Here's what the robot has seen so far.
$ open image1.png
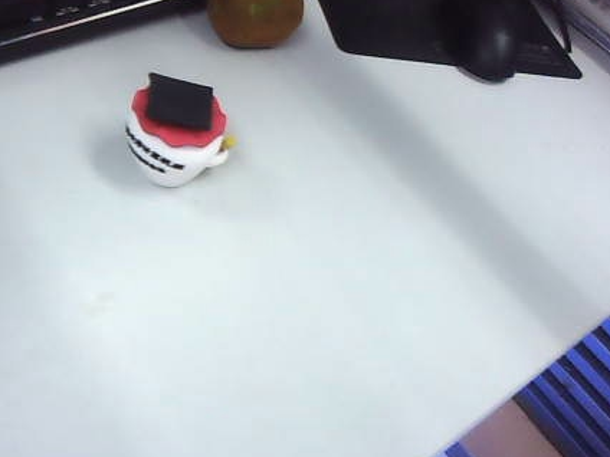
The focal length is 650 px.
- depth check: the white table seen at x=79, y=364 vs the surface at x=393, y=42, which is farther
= surface at x=393, y=42
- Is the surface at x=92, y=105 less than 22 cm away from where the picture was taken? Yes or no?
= No.
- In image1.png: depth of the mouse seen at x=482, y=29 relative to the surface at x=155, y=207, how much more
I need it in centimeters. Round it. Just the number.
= 20
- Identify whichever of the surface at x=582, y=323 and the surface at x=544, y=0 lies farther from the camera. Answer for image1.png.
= surface at x=544, y=0
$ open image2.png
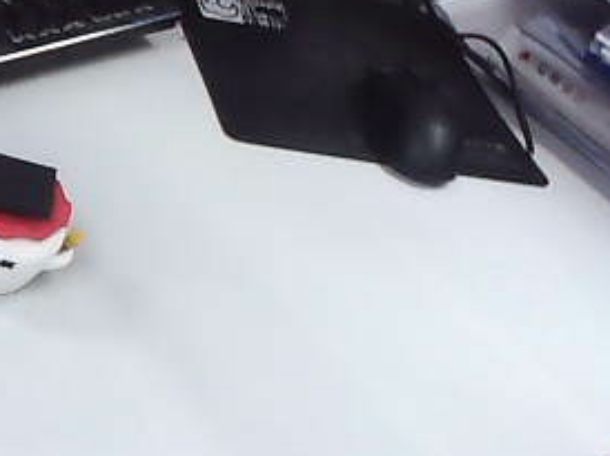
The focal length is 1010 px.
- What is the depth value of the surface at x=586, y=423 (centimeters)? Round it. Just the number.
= 54
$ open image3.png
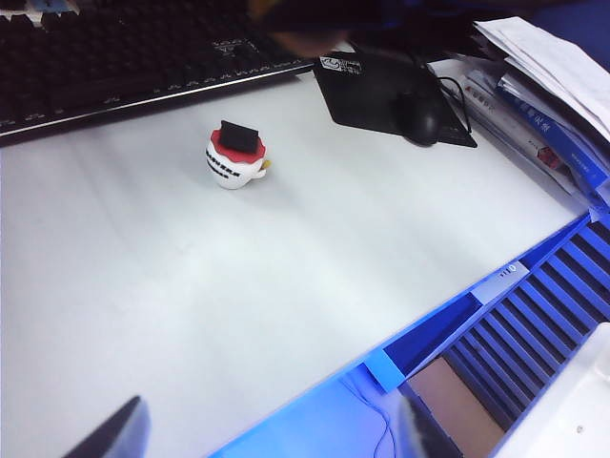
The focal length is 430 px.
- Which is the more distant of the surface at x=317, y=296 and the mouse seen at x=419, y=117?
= mouse seen at x=419, y=117
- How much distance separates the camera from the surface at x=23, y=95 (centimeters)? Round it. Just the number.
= 37
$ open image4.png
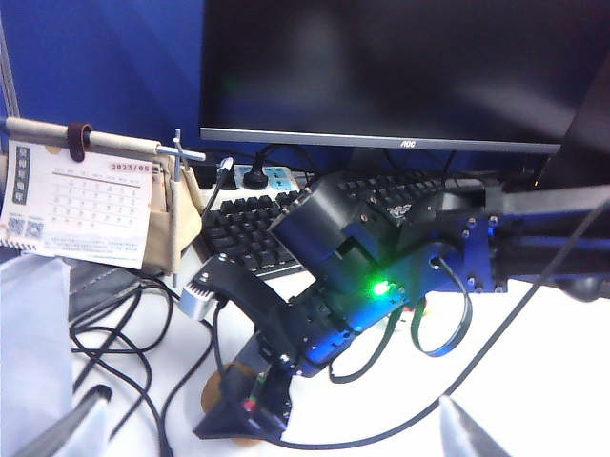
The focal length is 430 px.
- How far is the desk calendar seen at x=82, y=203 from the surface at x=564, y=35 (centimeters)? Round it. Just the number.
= 67
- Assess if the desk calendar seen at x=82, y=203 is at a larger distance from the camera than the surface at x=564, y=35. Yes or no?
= No.
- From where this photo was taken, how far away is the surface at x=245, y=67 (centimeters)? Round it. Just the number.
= 51
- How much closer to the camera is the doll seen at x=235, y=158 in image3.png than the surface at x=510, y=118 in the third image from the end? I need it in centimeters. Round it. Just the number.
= 40
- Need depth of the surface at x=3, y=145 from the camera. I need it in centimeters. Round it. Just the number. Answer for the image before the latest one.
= 37
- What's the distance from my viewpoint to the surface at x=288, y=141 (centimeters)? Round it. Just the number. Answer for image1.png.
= 44
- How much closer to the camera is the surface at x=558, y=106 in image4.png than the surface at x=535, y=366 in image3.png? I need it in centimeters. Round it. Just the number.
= 39
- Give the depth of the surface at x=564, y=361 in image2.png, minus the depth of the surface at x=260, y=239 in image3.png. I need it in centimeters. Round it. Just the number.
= 18
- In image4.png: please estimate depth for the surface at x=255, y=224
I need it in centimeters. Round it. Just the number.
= 58
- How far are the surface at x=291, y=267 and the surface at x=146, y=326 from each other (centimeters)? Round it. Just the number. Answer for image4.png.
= 19
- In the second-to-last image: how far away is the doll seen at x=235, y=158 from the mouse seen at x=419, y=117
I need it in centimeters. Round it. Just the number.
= 33
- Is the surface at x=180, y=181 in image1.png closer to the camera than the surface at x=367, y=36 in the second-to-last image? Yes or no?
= Yes.
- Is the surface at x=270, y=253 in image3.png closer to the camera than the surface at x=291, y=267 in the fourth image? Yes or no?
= Yes.
